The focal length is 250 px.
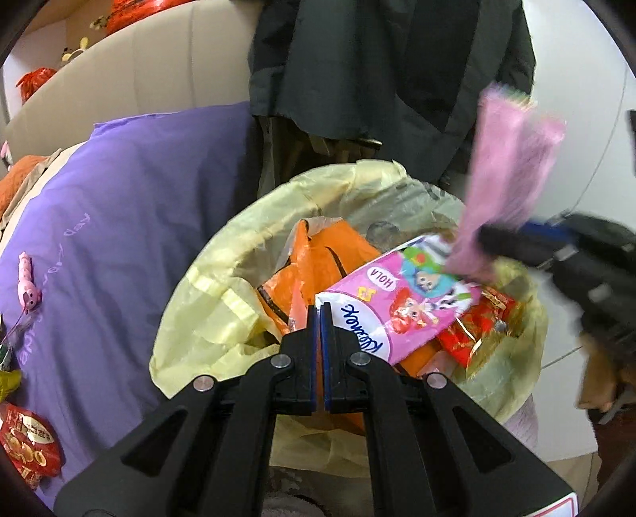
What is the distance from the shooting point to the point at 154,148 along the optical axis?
342mm

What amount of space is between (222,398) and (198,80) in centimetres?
69.1

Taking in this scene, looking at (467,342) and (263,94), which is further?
(263,94)

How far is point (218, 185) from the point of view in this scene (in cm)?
29.2

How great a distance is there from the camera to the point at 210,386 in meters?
0.06

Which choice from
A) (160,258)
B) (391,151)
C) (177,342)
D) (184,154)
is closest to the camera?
(177,342)

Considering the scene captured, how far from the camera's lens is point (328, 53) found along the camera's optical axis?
31.8 cm

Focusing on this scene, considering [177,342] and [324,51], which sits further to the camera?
[324,51]

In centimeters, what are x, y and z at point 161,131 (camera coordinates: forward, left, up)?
(39.6, 32.9, 26.3)

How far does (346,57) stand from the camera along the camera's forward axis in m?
0.32

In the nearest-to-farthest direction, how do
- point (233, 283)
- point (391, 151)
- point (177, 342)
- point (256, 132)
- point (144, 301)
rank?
1. point (177, 342)
2. point (233, 283)
3. point (144, 301)
4. point (391, 151)
5. point (256, 132)

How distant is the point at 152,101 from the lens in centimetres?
47.4

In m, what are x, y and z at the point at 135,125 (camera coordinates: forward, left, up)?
(0.449, 0.479, 0.342)

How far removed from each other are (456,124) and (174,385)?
19.85 inches

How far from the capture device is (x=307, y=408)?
0.06m

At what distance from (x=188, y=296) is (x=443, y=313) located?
0.14m

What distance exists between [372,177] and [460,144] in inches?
13.25

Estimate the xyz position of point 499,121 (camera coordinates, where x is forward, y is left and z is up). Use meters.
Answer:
(0.080, -0.090, 0.065)

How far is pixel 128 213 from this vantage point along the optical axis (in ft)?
0.78

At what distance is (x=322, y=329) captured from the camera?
0.10 m

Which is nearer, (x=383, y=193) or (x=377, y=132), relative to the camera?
(x=383, y=193)

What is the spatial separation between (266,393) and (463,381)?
0.382 feet

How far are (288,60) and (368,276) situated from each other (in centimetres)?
48.7
